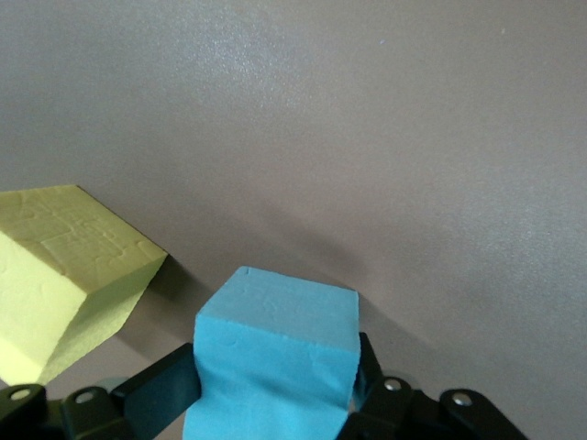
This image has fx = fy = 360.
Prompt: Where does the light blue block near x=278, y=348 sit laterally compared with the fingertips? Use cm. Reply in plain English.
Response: Roughly 0.4 cm to the right for the light blue block near x=278, y=348.

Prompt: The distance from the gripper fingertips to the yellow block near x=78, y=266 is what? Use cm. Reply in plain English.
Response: The yellow block near x=78, y=266 is 9.2 cm away.

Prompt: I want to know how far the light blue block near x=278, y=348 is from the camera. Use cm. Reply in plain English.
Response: It's roughly 12.4 cm from the lens.

